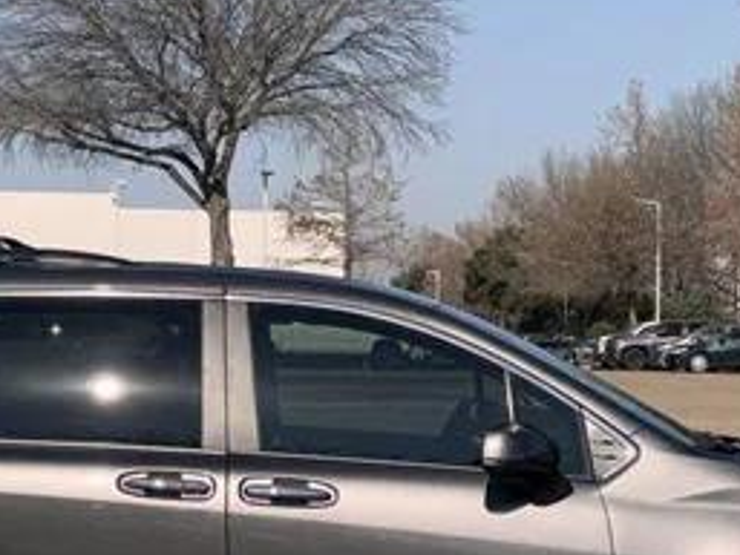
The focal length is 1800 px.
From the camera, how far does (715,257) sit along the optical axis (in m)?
73.4

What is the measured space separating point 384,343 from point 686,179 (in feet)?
242

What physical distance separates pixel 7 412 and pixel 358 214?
6390cm

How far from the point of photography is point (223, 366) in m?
5.57

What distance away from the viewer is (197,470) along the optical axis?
17.7 feet

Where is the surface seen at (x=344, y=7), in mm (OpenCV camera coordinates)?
(-566, -5747, 38601)

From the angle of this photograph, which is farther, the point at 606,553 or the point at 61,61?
the point at 61,61

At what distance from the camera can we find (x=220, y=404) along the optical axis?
5.52 m

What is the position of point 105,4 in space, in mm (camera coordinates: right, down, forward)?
(-5600, -5786, 38007)

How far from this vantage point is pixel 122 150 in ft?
131

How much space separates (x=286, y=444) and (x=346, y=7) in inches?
1327

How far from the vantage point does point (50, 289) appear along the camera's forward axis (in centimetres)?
568

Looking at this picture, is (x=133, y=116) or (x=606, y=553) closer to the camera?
(x=606, y=553)

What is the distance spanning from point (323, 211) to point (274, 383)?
64.8 metres

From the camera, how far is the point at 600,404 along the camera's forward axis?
223 inches

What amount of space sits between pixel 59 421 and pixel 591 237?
73.4 m

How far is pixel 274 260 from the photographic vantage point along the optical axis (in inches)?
3068

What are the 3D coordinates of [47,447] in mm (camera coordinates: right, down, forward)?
(-987, 520, 5455)

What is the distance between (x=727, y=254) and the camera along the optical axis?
71.4 m

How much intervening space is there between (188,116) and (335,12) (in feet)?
12.8
